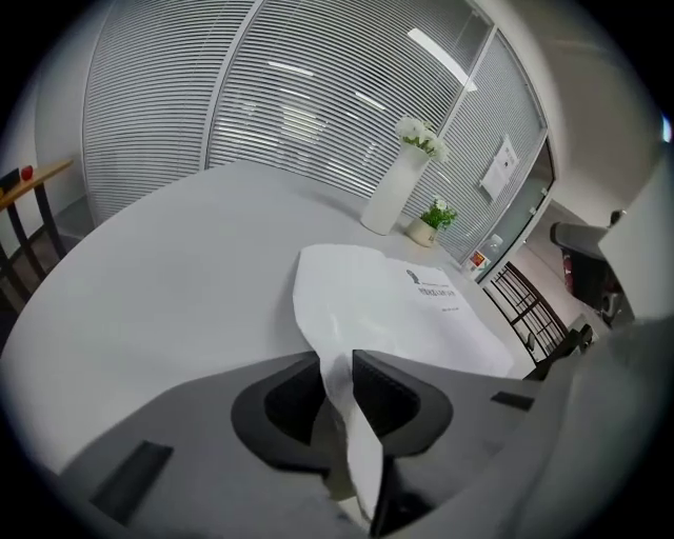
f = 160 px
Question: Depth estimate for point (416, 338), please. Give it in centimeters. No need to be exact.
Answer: 16 cm.

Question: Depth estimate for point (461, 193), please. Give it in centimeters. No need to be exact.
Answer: 93 cm.

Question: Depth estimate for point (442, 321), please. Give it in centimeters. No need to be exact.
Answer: 20 cm.

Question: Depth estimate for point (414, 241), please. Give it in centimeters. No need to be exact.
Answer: 55 cm.

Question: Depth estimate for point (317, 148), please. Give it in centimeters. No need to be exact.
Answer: 66 cm.

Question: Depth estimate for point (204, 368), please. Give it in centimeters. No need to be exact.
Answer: 8 cm.

